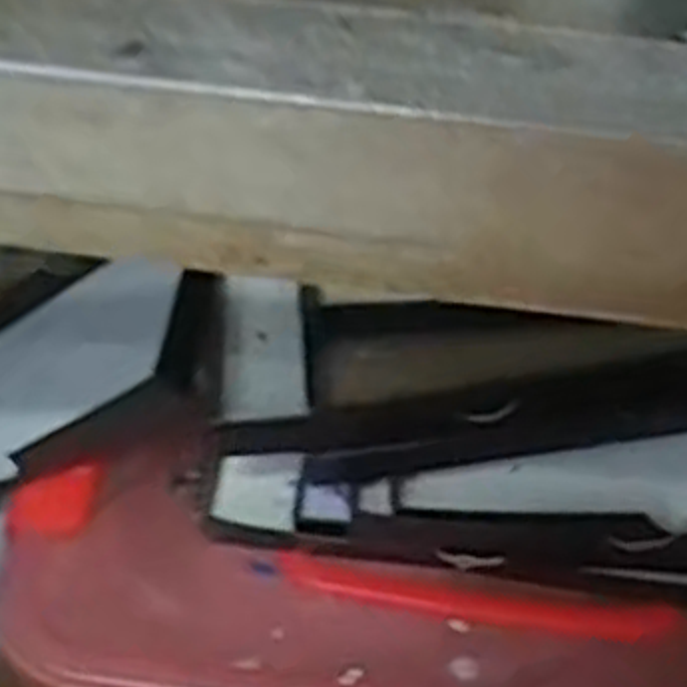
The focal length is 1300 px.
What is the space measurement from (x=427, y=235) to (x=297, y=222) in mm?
21

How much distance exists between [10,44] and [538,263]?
0.291 feet

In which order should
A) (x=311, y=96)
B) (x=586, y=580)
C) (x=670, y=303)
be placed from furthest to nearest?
(x=586, y=580), (x=670, y=303), (x=311, y=96)

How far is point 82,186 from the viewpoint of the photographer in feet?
0.678

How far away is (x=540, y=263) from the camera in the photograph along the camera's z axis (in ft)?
0.683

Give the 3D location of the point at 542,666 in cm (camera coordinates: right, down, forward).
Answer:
(6.5, 10.5, 42.5)

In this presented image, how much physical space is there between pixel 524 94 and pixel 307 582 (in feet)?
0.891

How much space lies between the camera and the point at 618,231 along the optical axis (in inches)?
7.90

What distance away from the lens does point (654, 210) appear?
0.642 ft

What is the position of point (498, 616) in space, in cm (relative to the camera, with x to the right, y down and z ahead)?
(5.1, 9.0, 42.9)

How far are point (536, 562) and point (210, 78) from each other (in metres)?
0.265

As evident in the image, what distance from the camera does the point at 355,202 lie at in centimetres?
20.2

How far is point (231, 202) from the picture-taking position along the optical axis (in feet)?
0.674

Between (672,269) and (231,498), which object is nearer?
(672,269)

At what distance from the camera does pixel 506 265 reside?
210mm

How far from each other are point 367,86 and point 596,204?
39 mm

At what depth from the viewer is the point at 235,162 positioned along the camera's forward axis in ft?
0.653

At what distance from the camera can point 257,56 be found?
0.195 m

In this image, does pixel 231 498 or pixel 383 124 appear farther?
pixel 231 498

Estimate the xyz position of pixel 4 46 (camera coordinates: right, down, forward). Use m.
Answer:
(-0.051, -0.045, 0.194)

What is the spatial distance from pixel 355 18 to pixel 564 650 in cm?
27.9

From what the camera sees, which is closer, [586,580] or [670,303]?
[670,303]

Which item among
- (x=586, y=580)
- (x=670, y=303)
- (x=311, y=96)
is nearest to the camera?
(x=311, y=96)
